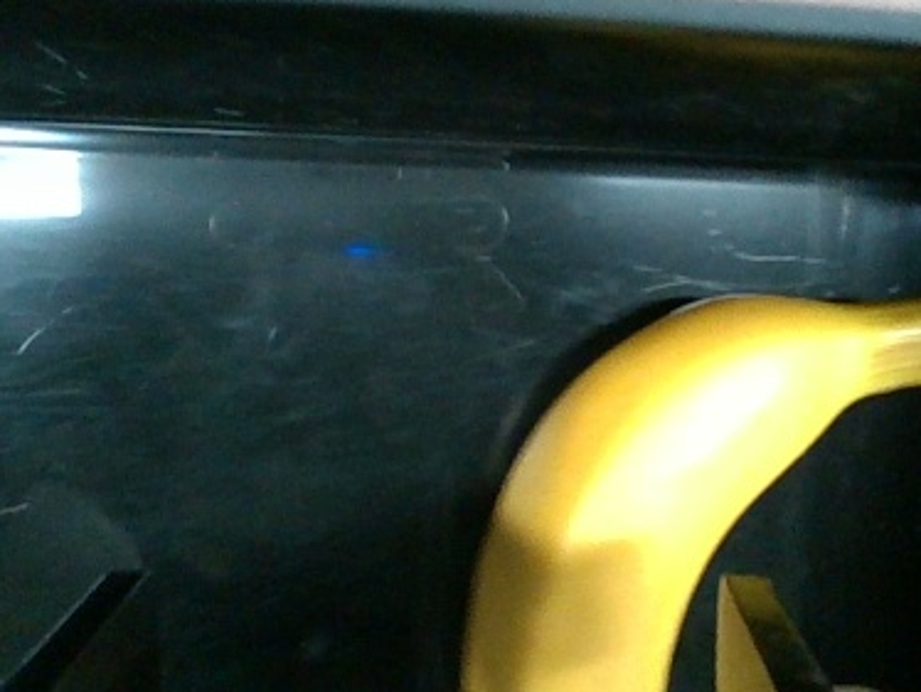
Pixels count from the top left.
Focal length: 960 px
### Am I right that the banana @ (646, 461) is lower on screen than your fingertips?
No.

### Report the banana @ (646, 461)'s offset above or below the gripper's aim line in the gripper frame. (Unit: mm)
It's 27 millimeters up.

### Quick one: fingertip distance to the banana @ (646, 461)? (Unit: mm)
Looks like 47 millimeters.

